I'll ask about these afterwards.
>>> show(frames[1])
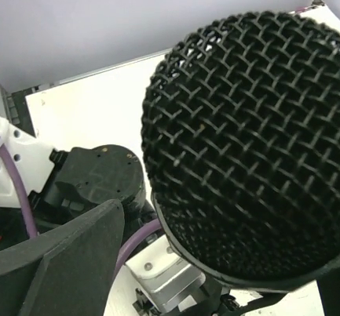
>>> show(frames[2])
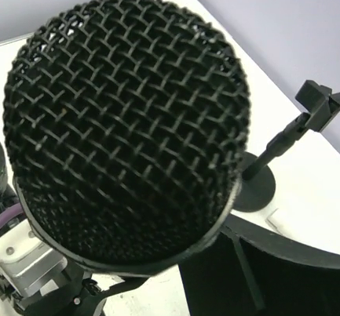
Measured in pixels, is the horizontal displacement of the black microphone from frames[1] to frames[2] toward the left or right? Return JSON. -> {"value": "left"}
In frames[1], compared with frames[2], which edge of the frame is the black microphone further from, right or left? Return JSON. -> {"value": "left"}
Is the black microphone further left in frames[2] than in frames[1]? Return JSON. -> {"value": "yes"}
